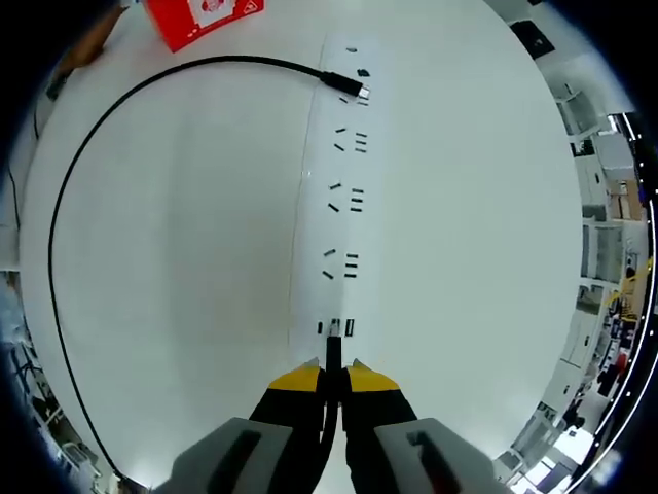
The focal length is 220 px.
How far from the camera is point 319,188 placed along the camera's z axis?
132 millimetres

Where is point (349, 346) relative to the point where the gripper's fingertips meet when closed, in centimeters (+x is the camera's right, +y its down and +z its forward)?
(0.1, 0.6, 1.7)

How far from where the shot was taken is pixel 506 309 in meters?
0.177

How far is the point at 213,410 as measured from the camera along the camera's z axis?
13.3cm

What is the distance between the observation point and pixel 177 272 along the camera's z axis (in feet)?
0.395

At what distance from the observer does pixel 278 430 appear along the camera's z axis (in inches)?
2.05

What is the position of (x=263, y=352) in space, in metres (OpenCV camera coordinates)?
(-0.046, 0.064, 0.136)

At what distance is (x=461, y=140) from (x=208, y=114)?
8.25 inches

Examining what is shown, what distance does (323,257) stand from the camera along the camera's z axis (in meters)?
0.137

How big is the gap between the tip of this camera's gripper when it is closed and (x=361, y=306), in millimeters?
30

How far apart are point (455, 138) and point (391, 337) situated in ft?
0.585

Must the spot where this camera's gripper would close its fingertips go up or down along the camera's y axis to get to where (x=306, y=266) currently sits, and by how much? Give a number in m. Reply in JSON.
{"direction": "up", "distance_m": 0.052}

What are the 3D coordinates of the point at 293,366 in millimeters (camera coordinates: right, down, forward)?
(-27, 76, 140)

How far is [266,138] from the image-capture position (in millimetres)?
123

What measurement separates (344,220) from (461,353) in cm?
16.7

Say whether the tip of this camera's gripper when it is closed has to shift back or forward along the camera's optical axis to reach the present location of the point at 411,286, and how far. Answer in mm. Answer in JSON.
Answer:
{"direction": "forward", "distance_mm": 23}

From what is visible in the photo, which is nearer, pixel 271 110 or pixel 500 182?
pixel 271 110

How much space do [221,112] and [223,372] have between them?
7.45 inches

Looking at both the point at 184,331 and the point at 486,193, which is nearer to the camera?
the point at 184,331

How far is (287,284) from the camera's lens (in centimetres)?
13.5

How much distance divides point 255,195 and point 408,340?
15.2 centimetres

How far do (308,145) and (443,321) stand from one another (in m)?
0.170

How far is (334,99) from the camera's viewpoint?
0.128m

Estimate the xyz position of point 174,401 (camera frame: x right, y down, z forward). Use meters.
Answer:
(-0.141, 0.128, 0.126)
